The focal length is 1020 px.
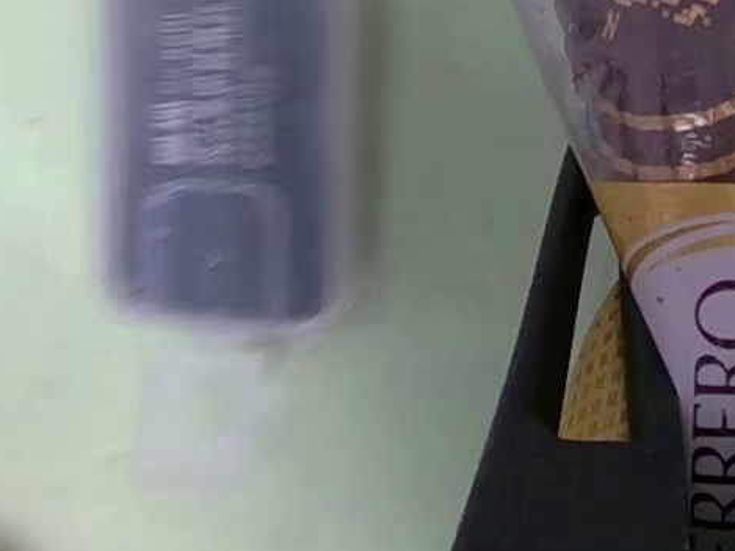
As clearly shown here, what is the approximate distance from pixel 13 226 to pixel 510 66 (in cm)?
8.3

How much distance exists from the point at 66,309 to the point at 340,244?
5.0 centimetres

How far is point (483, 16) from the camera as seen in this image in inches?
5.90

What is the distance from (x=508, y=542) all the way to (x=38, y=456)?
0.397ft

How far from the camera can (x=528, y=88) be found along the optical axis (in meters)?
0.150

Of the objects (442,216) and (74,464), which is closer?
(442,216)

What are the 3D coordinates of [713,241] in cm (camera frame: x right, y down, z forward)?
(2.9, -0.3, 8.3)

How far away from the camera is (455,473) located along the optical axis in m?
0.162

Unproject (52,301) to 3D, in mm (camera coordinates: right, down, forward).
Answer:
(-48, 3, 177)

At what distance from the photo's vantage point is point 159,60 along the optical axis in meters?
0.156

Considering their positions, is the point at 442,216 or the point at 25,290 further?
the point at 25,290

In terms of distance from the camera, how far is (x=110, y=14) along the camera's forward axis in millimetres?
167

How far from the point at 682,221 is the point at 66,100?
116 mm

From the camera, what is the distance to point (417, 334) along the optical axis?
16.1cm

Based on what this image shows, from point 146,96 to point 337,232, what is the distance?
0.034 m

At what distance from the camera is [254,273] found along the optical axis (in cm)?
15.2

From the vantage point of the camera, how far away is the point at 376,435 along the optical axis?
0.165 meters

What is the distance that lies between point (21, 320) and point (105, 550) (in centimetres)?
3.9

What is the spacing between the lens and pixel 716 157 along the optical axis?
0.268 ft

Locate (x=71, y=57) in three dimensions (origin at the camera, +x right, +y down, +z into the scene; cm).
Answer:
(-4.5, -3.4, 17.0)
